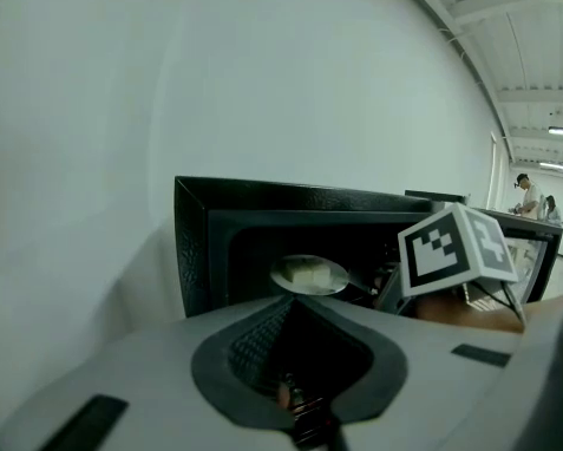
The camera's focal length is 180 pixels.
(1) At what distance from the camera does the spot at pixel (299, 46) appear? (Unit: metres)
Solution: 0.500
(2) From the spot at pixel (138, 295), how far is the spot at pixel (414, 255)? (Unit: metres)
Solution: 0.770
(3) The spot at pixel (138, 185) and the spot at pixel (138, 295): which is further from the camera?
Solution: spot at pixel (138, 295)
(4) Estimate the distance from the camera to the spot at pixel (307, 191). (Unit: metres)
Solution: 0.130
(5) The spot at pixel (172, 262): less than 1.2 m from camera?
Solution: Yes
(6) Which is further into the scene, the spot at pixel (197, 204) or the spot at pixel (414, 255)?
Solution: spot at pixel (414, 255)
